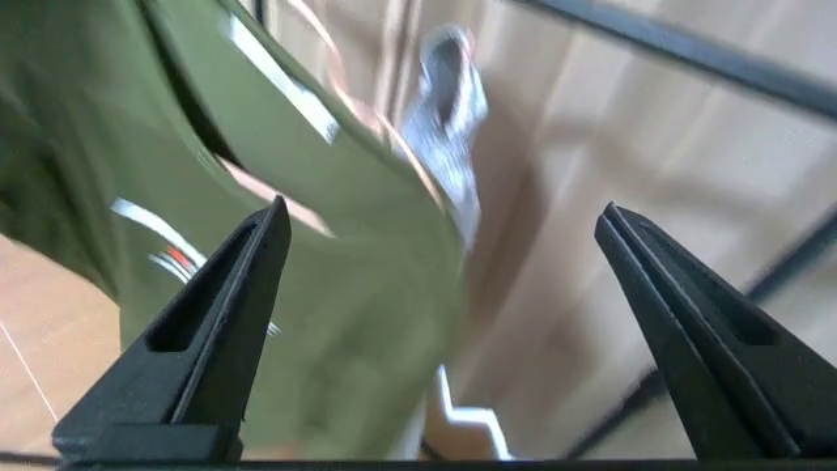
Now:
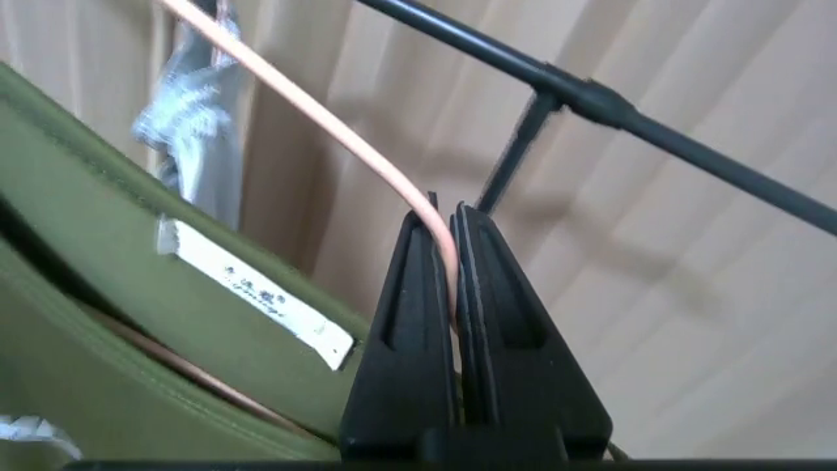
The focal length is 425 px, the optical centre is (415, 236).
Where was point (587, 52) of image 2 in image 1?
out of view
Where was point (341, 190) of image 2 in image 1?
[550, 216]
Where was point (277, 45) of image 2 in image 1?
[496, 69]
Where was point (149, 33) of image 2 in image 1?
[383, 64]
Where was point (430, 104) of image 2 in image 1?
[672, 131]
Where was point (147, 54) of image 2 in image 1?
[378, 82]
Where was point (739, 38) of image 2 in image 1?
out of view
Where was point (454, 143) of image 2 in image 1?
[697, 176]
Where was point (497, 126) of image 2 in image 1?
[764, 159]
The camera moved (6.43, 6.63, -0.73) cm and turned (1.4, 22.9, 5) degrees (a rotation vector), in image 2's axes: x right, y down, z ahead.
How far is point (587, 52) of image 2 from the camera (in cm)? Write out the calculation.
In image 1: out of view, so can't triangulate
Depth ≈ 60.3 cm
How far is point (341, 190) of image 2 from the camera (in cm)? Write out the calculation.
In image 1: (550, 216)
Lens distortion: small
Corrected for the turn = (550, 216) rotated by (-1.4, -22.9, -5) degrees = (374, 223)
Disparity in x = 374 - 341 = 33 px
Pixels from centre = 374 - 415 = -41 px
Depth = (focal length × move right - pixels from centre × move ahead) / disparity = (425 × 6.43 - (-41) × (-0.73)) / 33 = (2732.75 - 29.93) / 33 = 2702.82 / 33 = 81.9 cm
